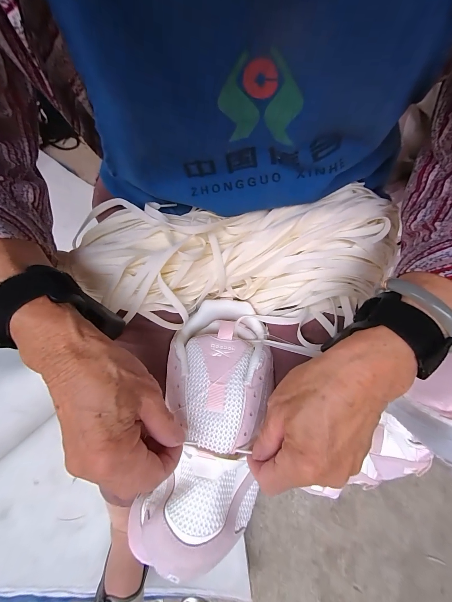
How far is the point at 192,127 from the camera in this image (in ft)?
0.665

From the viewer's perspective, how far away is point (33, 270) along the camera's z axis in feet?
0.570

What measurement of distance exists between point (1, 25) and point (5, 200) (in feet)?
0.343

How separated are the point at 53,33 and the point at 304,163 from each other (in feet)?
0.653

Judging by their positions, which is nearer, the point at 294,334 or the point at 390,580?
the point at 294,334

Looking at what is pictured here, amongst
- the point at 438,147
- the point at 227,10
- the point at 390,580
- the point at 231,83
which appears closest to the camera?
the point at 227,10

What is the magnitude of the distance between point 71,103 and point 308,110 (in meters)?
0.190

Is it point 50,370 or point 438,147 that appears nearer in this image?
point 50,370

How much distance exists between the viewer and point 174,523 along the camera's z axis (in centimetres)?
20.4

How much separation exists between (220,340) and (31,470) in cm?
63.9

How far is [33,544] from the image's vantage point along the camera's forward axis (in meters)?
0.534

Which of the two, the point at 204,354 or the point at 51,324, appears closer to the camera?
the point at 51,324

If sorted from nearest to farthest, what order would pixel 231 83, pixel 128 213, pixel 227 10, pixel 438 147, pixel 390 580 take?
pixel 227 10 → pixel 231 83 → pixel 438 147 → pixel 128 213 → pixel 390 580

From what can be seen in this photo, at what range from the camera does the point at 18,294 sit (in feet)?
0.527

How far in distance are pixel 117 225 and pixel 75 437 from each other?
0.692ft

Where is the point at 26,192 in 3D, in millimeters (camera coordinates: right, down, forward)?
(-165, -90, 210)

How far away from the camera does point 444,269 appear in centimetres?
16.1

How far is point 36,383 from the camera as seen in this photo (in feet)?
1.839

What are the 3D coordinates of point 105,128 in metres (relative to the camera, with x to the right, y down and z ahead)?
(-0.095, -0.137, 0.201)

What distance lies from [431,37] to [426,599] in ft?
2.980

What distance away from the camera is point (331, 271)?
0.253 m

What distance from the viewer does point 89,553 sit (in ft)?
1.733

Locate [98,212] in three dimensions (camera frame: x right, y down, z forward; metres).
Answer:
(-0.151, -0.105, 0.302)
